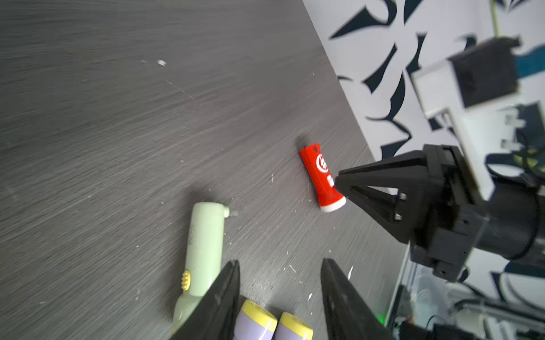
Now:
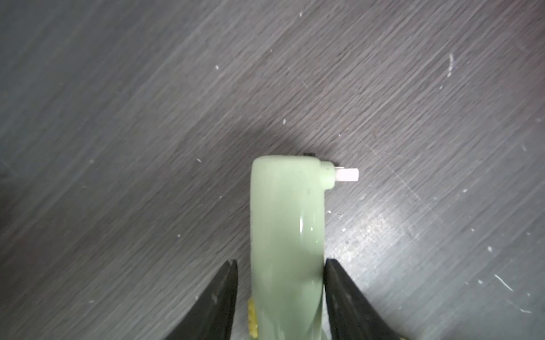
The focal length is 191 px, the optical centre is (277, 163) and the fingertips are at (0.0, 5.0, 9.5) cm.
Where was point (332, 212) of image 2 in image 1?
[226, 234]
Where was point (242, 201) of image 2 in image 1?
[182, 226]
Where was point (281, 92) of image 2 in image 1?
[210, 177]
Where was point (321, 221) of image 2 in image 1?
[222, 237]
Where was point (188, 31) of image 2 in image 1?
[172, 143]
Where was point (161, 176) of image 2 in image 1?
[136, 209]
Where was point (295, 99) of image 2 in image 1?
[215, 181]
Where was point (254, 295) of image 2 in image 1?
[190, 270]
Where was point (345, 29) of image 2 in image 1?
[238, 158]
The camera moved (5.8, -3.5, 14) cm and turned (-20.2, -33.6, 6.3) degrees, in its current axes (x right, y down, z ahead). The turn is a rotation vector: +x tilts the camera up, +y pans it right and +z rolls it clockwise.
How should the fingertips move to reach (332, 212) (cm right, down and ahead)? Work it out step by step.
Same point in image 1: (226, 234)
Lens distortion: small, but non-square pixels can throw off triangulation
Depth by eye: about 11.6 cm
Right of the camera: about 3.3 cm
Down from the camera: about 2.8 cm
From the fingertips = (right, down, depth) - fingertips = (3.3, 2.8, 11.6) - (0.0, 5.0, 9.5) = (3.3, -2.2, 2.1) cm
Is that point where the fingertips would close? no
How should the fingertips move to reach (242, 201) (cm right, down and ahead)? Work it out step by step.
Same point in image 1: (182, 226)
Lens distortion: small
Without the rotation = (182, 226) rotated by (20.2, 33.6, -6.3) degrees = (306, 155)
Parallax in x = 306 - 242 = 64 px
Pixels from centre = 306 - 277 = 29 px
Depth = (focal length * move right - pixels from centre * move ahead) / parallax = (191 * 5.8 - 29 * 14) / 64 = (1107.8 - 406) / 64 = 701.8 / 64 = 11.0 cm
Right of the camera: about -2.0 cm
Down from the camera: about 2.0 cm
From the fingertips = (right, down, depth) - fingertips = (-2.0, 2.0, 11.0) - (0.0, 5.0, 9.5) = (-2.0, -3.0, 1.5) cm
Is that point where the fingertips would close? no
